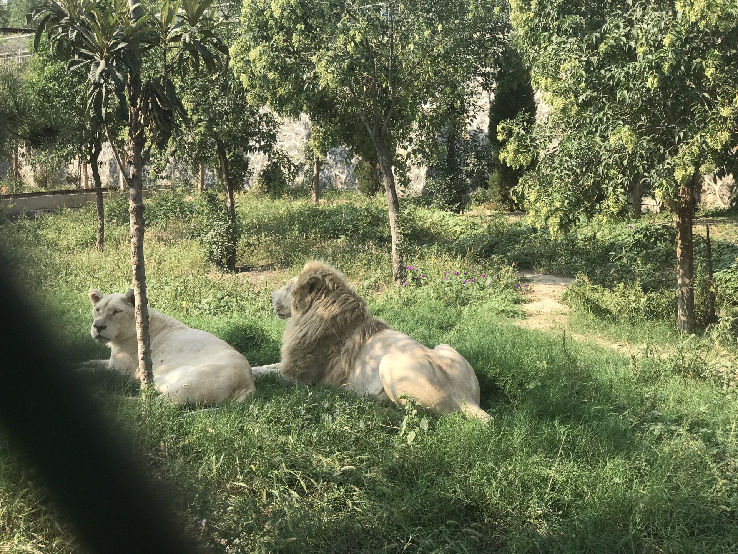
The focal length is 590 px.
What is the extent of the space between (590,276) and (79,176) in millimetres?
23480

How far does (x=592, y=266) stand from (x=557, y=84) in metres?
4.87

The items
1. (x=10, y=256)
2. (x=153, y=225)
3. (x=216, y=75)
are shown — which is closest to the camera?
(x=10, y=256)

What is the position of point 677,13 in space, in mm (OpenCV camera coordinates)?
(3327, -2834, 6402)

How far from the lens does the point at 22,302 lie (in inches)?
268

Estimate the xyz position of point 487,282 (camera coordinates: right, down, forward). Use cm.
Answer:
(200, 9, 1002)

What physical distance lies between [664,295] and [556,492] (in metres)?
6.32

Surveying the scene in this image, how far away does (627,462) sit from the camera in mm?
3746

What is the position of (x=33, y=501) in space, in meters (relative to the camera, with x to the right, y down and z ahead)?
(-1.64, 1.09, 2.90)

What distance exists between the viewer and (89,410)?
3.79m

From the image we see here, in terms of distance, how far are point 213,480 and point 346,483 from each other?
0.73 meters

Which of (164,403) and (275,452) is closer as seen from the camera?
(275,452)

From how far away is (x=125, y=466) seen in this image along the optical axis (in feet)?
10.8

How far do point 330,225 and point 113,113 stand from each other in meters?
6.31

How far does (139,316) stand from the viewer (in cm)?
438

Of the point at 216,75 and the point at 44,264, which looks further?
the point at 216,75

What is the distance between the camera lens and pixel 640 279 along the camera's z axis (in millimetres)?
10078

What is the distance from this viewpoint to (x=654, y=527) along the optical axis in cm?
321

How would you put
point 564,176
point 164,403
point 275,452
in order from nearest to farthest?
point 275,452 → point 164,403 → point 564,176

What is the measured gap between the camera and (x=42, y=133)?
8.58m

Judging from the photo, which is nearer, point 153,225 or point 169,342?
point 169,342

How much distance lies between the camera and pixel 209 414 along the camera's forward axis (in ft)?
13.1

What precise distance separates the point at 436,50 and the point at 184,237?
807cm
